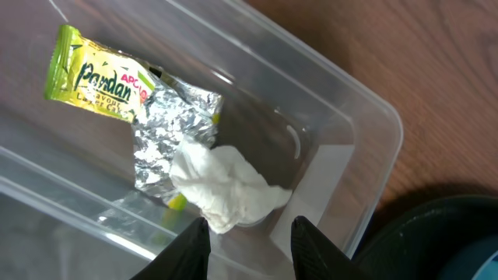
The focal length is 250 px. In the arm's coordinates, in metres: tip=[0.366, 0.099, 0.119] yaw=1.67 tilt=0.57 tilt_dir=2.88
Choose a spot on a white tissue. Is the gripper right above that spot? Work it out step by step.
White tissue: at (247, 197)
Going straight down, the gripper lands at: (217, 189)
Gap right in the picture: about 0.021 m
Gap up in the picture: about -0.002 m
Picture right, in the arm's axes = (cos(yaw), sin(yaw)) = (cos(1.67), sin(1.67)) = (-0.099, 0.995)
Picture up, in the arm's axes = (-sin(yaw), cos(yaw)) = (-0.995, -0.099)
Move = gap right * picture right + gap up * picture up = 0.021 * (-0.099, 0.995) + (-0.002) * (-0.995, -0.099) = (0.000, 0.021) m
Target = tip + move = (0.366, 0.099) + (0.000, 0.021) = (0.366, 0.120) m
Length of the move = sqrt(0.000^2 + 0.021^2) = 0.021 m
Lined up (within 0.02 m)? 0.021 >= 0.02, so no
